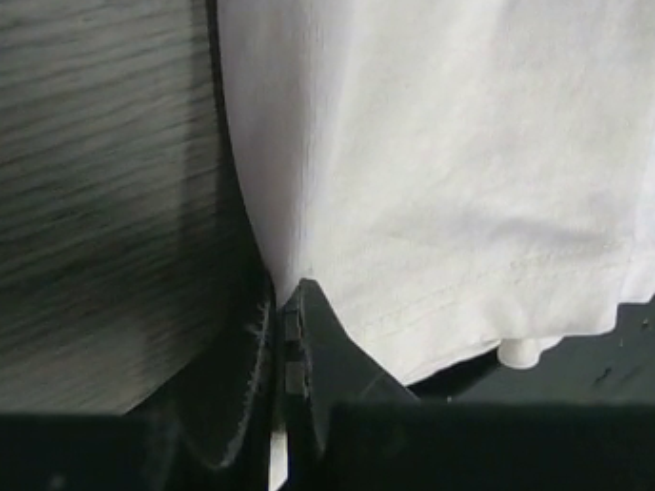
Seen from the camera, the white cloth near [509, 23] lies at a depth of 16.0cm.
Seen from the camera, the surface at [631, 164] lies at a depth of 21.3cm.
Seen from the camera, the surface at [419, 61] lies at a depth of 14.9cm.
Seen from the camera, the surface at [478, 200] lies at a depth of 17.9cm.
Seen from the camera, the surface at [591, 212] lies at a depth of 21.1cm.
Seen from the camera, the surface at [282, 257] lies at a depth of 14.3cm.
